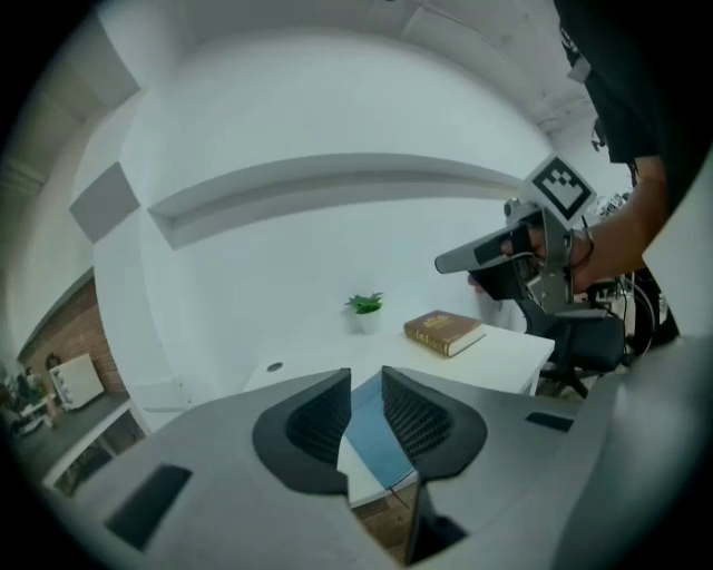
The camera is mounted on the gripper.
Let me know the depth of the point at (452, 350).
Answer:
I'd say 38.5 centimeters.
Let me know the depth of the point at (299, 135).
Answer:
I'd say 48.5 centimeters.
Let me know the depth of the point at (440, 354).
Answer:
I'd say 41.7 centimeters.
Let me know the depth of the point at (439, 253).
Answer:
I'd say 85.9 centimeters.
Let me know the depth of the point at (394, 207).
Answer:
I'd say 77.4 centimeters.
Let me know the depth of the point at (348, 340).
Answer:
I'd say 67.8 centimeters.
